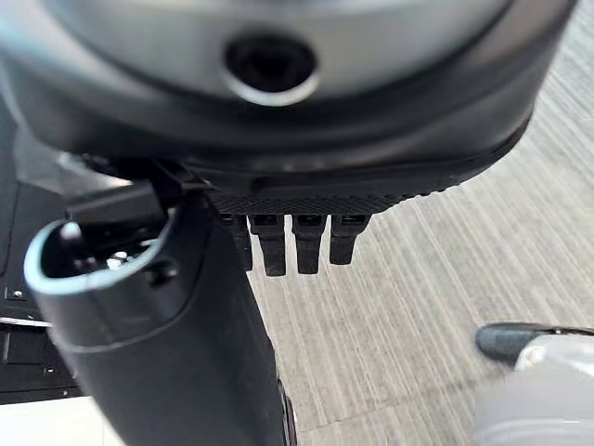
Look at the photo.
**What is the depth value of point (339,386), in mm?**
594

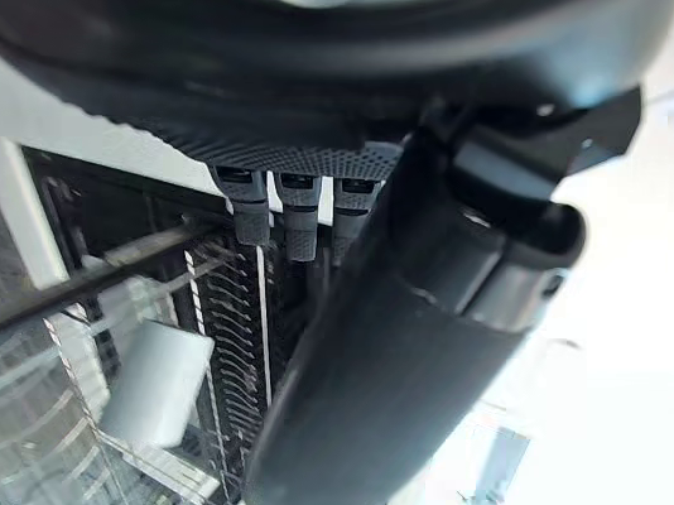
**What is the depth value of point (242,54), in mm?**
49

